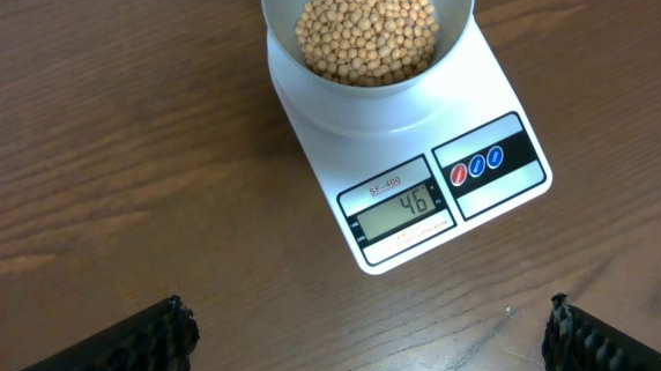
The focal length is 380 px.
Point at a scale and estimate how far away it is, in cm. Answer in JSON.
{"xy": [335, 158], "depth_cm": 25.7}
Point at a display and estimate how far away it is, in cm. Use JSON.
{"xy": [399, 203], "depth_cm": 25.8}
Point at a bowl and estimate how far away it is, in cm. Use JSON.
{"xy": [368, 37], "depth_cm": 23.9}
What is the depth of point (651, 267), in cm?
27.2
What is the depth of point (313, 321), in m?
0.27
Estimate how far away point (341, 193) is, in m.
0.26
